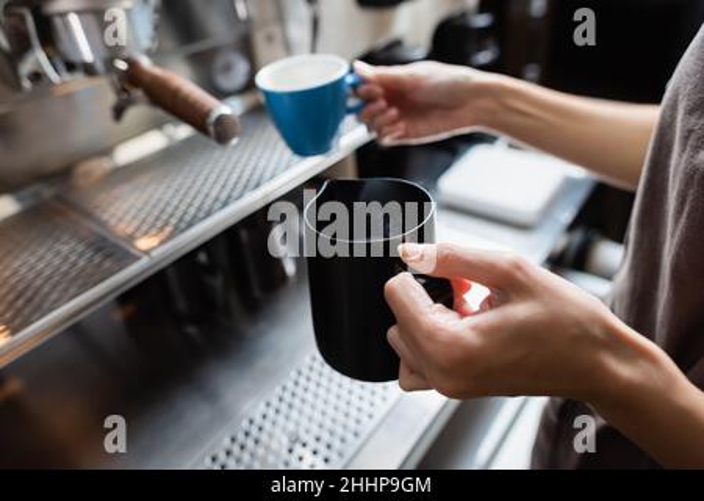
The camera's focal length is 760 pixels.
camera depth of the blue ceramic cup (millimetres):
556
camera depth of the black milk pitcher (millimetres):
456
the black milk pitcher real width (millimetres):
90
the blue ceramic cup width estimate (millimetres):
76
